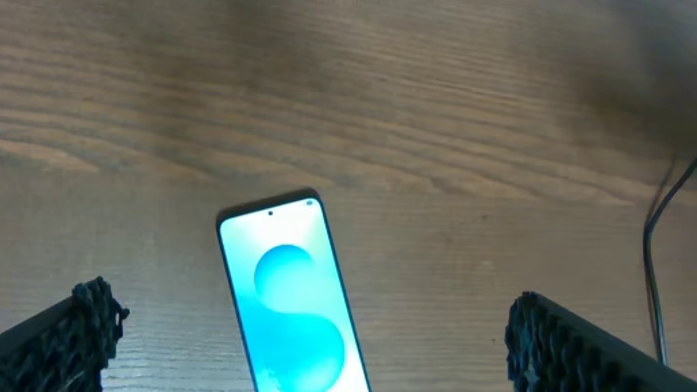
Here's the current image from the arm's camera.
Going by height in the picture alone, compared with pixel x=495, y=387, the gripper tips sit higher.
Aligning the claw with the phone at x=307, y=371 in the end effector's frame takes 0.003 m to the left and 0.179 m down.
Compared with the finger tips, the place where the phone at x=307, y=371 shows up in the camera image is lower.
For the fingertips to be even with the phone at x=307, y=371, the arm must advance 0.129 m.
